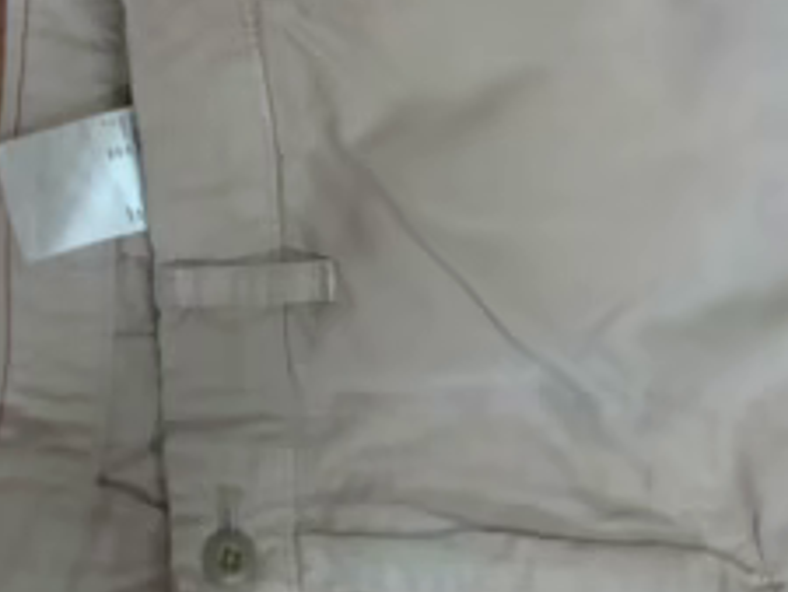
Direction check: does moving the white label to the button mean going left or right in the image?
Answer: right
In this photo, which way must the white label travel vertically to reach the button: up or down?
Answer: down
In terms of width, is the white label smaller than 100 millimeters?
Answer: yep
